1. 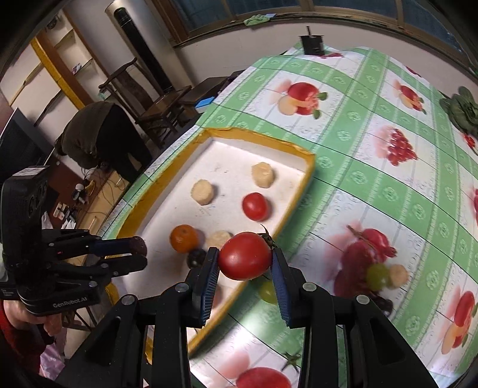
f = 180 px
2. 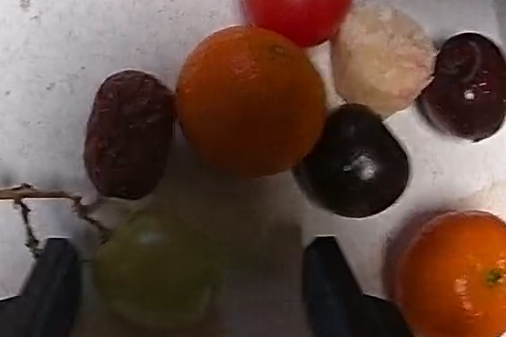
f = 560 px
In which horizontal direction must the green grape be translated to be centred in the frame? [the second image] Right.
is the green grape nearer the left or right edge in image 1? Right.
